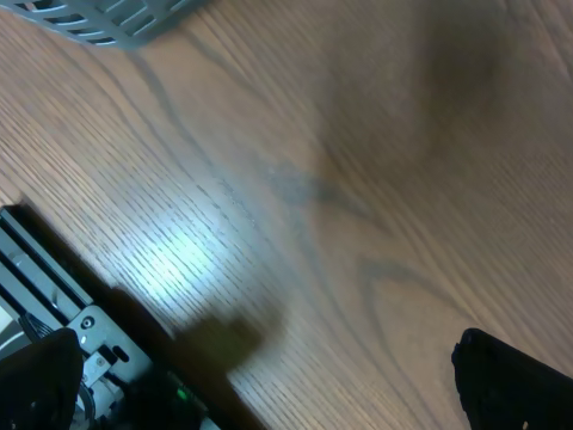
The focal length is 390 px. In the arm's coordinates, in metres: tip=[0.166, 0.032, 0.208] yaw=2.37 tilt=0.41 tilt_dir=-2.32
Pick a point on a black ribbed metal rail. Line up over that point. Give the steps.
Black ribbed metal rail: pixel (36, 275)
Where the gripper would land: (266, 243)
Gap right in the image ≈ -0.185 m
Gap up in the image ≈ -0.026 m
Image right, in the arm's axes = (cos(yaw), sin(yaw)) = (cos(2.37), sin(2.37)) = (-0.717, 0.697)
Image up, in the arm's axes = (-sin(yaw), cos(yaw)) = (-0.697, -0.717)
Move = gap right × image right + gap up × image up = -0.185 × (-0.717, 0.697) + (-0.026) × (-0.697, -0.717) = (0.151, -0.110) m
Target = tip + move = (0.166, 0.032) + (0.151, -0.110) = (0.317, -0.078) m
Distance to move = √(0.151² + (-0.110)²) = 0.187 m
Already lined up (within 0.02 m)? 0.187 ≥ 0.02, so no
